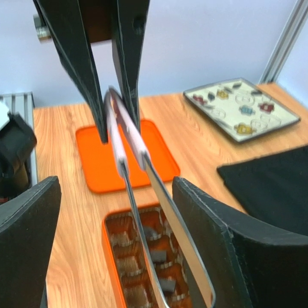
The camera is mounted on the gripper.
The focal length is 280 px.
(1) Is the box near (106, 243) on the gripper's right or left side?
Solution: left
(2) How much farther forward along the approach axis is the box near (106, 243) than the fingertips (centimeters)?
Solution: 6.3
